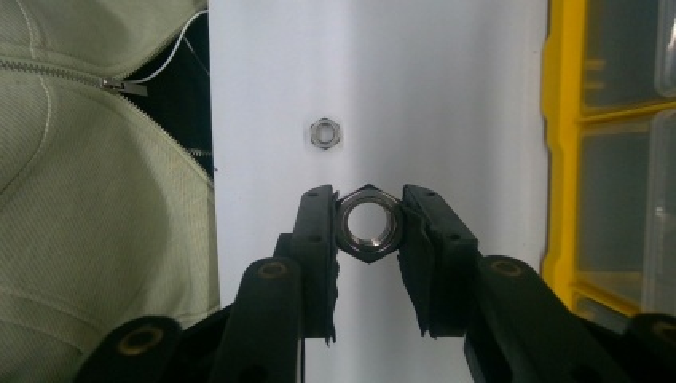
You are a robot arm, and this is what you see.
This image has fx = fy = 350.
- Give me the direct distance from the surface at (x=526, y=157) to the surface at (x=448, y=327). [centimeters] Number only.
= 23.7
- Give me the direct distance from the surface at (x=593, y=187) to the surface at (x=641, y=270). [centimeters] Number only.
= 6.0
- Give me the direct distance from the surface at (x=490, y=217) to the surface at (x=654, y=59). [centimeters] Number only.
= 13.7
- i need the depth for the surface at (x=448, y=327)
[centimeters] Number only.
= 8.0
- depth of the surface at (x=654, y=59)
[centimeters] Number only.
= 19.6
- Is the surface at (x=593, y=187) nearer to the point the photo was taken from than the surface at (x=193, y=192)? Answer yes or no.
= Yes
